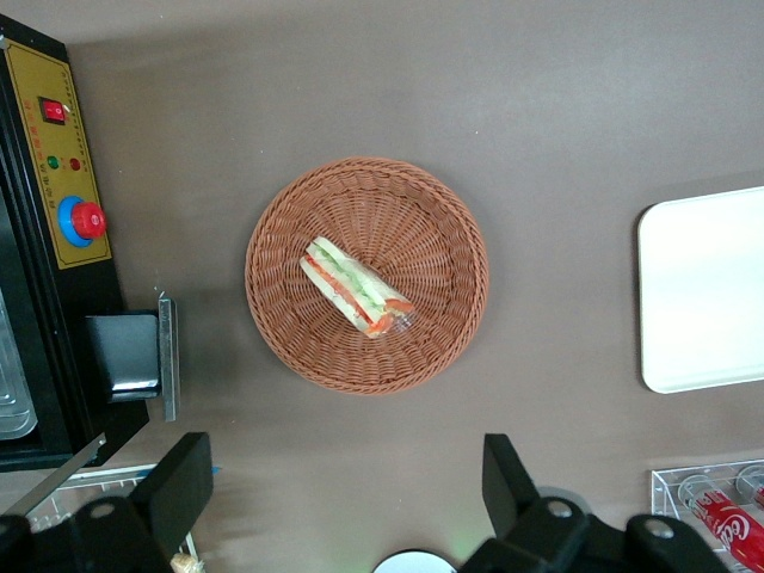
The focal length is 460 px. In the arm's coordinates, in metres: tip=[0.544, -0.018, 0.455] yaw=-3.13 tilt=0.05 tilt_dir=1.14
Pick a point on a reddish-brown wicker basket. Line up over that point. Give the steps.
Reddish-brown wicker basket: pixel (383, 209)
Going straight down, the gripper lands at: (381, 261)
Offset right in the picture ≈ 0.004 m
Offset up in the picture ≈ 0.065 m
Picture right, in the arm's axes = (cos(yaw), sin(yaw)) = (cos(-3.13), sin(-3.13)) = (-1.000, -0.012)
Picture up, in the arm's axes = (-sin(yaw), cos(yaw)) = (0.012, -1.000)
Move = offset right × picture right + offset up × picture up = 0.004 × (-1.000, -0.012) + 0.065 × (0.012, -1.000) = (-0.003, -0.065) m
New position = tip + move = (0.544, -0.018) + (-0.003, -0.065) = (0.541, -0.083) m
Length of the move = √((-0.003)² + (-0.065)²) = 0.065 m
Lined up before the move (within 0.02 m)? 0.065 ≥ 0.02, so no
